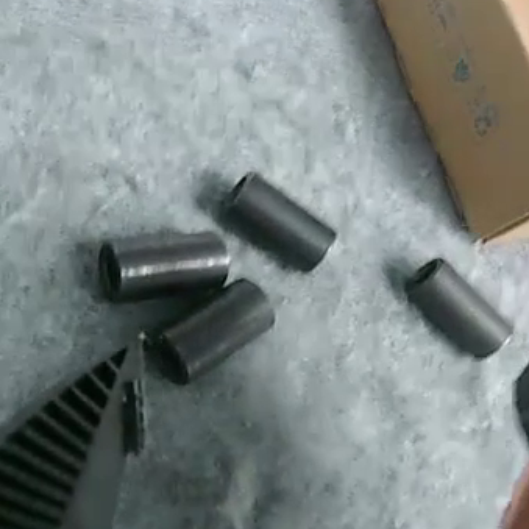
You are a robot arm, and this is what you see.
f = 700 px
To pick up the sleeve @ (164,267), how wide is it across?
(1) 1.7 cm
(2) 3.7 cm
1
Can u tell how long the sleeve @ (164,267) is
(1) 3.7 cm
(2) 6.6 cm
1
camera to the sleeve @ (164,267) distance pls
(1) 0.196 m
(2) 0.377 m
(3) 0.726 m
1
